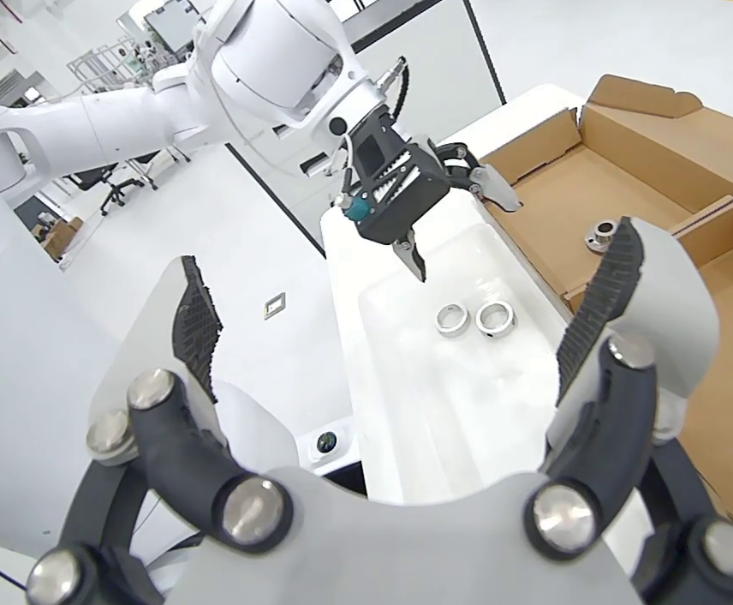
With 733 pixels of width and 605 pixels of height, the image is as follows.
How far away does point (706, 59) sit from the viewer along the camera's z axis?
1477 mm

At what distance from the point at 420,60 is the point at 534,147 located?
50.7 cm

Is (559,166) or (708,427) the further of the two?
(559,166)

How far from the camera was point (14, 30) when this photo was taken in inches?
194.78

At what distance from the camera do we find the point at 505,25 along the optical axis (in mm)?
2648

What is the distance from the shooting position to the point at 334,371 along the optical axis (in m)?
1.50

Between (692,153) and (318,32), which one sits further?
(692,153)

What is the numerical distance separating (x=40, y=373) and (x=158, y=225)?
3.46 meters

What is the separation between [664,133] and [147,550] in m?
0.81

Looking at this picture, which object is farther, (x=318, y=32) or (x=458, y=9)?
(x=458, y=9)

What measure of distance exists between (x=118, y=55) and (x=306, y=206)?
5.49 m

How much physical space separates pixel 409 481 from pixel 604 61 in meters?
2.29

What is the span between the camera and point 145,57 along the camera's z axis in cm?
487.6

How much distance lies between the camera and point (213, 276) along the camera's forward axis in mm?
2427

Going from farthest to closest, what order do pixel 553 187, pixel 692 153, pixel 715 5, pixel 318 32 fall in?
pixel 715 5, pixel 553 187, pixel 692 153, pixel 318 32

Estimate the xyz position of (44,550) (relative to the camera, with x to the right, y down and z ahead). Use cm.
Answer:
(-29.3, 22.4, 42.2)

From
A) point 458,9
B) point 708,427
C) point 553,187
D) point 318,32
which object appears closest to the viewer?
point 318,32

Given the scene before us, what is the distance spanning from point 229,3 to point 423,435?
463 millimetres

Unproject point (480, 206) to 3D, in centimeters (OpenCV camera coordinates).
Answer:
(17.4, -15.1, 64.0)

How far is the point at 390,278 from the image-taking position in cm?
67.8

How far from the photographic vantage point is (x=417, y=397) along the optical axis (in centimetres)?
53.1

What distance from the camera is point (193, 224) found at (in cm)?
310.3

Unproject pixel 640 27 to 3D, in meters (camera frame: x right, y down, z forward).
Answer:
(1.456, -1.459, 1.840)
